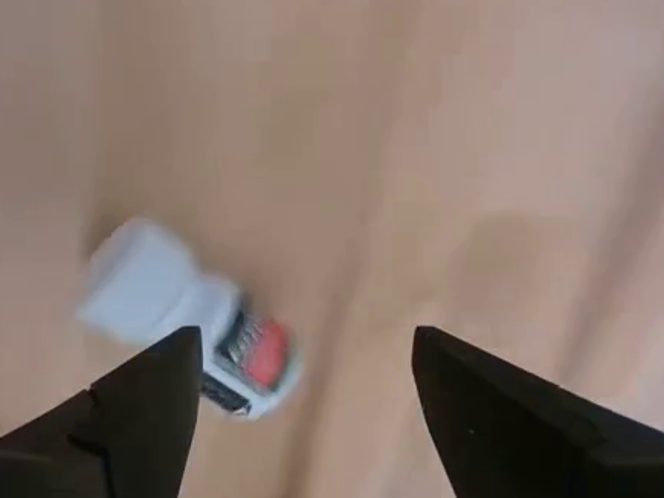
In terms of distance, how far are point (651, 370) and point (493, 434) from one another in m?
0.26

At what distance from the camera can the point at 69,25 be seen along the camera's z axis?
0.398 feet

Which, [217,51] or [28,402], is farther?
[28,402]

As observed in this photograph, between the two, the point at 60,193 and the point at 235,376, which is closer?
the point at 60,193

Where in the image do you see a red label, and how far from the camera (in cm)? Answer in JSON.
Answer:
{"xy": [264, 353], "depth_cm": 17.5}

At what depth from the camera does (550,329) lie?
9.54 inches

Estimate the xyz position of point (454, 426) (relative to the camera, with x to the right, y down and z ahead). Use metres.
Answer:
(0.021, 0.032, 0.091)

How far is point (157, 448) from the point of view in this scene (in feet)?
0.24

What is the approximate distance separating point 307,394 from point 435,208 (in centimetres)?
9.0

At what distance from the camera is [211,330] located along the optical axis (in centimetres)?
15.9

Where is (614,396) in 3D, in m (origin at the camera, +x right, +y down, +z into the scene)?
(0.149, 0.079, 0.285)

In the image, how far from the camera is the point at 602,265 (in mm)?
236

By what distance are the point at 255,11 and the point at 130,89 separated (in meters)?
0.04

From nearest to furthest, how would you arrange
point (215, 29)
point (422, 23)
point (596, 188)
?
point (215, 29) < point (422, 23) < point (596, 188)

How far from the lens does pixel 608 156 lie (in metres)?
0.21

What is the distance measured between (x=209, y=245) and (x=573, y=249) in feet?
0.51

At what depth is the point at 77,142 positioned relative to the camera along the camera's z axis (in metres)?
0.13

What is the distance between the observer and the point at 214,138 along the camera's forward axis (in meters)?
0.15
